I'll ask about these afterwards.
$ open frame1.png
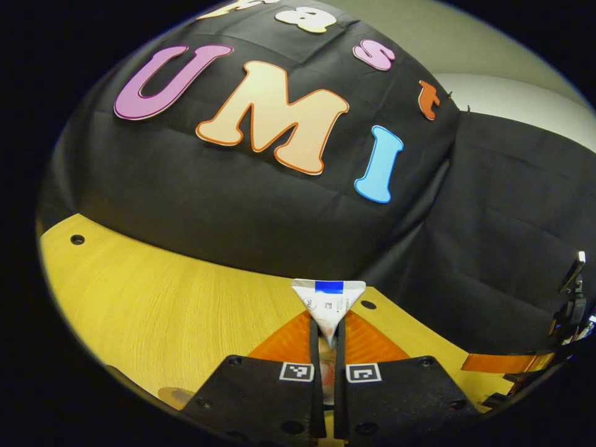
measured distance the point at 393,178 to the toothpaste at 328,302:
25 inches
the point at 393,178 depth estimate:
24 inches
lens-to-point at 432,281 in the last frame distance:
26 inches
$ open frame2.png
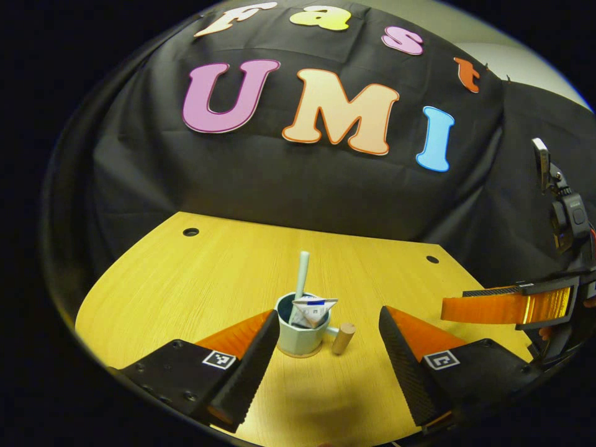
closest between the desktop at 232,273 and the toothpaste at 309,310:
the toothpaste
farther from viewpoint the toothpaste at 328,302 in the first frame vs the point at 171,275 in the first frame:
the point at 171,275 in the first frame
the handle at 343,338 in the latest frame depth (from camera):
9 inches
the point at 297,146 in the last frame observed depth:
23 inches
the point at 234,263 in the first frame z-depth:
21 inches
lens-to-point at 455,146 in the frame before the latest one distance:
27 inches
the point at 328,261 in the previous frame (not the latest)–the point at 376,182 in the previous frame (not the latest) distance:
13 inches
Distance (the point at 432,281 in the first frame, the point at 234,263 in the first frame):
30 inches
